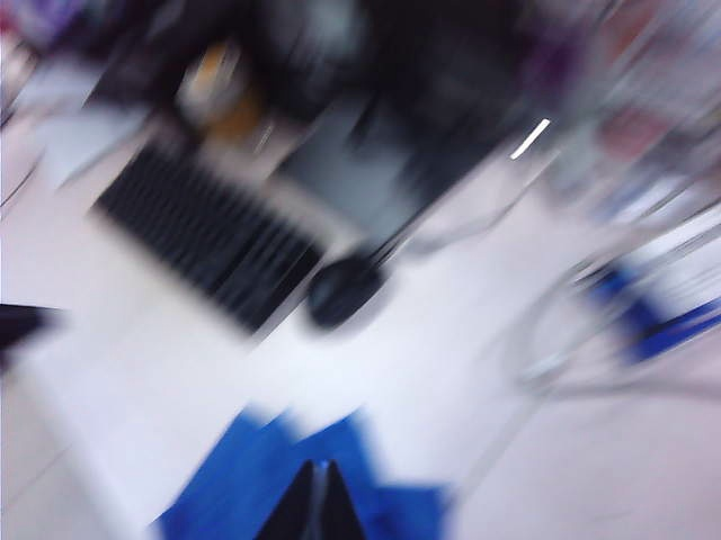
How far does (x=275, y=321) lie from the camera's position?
576 mm

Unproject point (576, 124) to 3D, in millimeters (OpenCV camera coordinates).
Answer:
(226, -156, 556)

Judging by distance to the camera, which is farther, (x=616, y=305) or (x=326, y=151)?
(x=326, y=151)

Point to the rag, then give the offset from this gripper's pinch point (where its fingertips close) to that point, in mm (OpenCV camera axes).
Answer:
[237, 485], offset (-113, 167, 387)

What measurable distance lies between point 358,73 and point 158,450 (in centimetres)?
53.0

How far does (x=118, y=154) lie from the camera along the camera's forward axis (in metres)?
0.825

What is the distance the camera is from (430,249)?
22.39 inches

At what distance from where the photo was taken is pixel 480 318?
0.510 metres

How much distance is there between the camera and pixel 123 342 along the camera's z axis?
2.037 feet

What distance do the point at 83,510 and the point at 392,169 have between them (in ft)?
1.639

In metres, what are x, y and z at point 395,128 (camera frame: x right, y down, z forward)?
(0.038, -0.182, 0.668)

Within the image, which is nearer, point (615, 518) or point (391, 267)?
point (615, 518)

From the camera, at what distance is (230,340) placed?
0.579 meters

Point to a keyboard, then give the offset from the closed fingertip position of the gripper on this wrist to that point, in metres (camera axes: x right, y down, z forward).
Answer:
(208, 236), offset (-0.186, -0.076, 0.538)

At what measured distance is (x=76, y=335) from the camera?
64.8 cm

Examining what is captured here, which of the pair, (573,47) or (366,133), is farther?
(366,133)

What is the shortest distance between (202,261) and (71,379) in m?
0.208

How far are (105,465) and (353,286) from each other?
320mm

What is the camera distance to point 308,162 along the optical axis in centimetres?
68.6
